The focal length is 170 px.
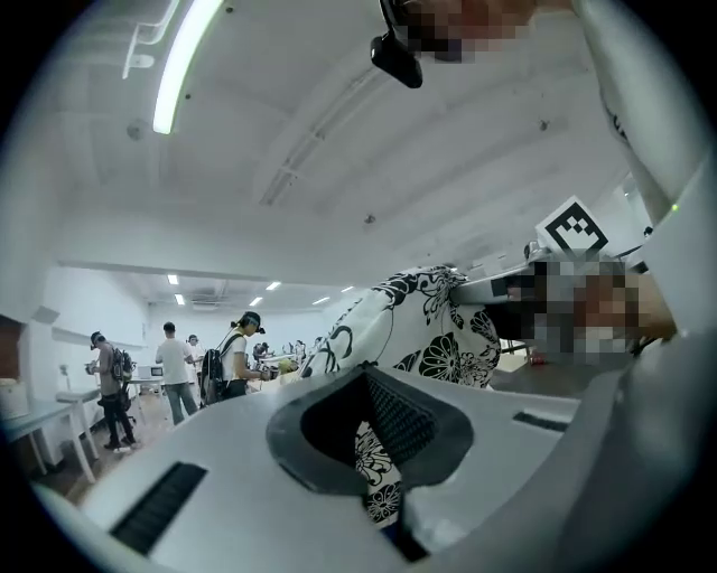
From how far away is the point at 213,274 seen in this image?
1.74m

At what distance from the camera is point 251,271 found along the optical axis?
6.850 ft

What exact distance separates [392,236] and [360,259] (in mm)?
1333

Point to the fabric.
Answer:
(375, 471)

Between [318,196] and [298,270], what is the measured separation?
1433mm

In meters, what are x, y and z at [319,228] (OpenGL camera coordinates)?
(-0.812, 1.134, -3.279)

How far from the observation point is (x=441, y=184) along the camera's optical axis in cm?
308.3

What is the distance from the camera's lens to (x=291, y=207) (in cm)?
284.9

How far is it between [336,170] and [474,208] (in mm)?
3758

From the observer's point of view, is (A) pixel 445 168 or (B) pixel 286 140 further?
(A) pixel 445 168

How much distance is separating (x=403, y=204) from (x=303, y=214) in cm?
220.1

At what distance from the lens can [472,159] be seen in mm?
2468

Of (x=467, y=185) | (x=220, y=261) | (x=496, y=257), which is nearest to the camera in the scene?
(x=220, y=261)

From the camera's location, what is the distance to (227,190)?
77.59 inches

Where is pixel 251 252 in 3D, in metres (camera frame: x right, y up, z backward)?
(-1.537, 0.459, -2.135)

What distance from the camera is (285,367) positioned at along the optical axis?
1530 millimetres

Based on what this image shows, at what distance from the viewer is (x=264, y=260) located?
89.85 inches

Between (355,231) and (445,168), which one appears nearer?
(445,168)
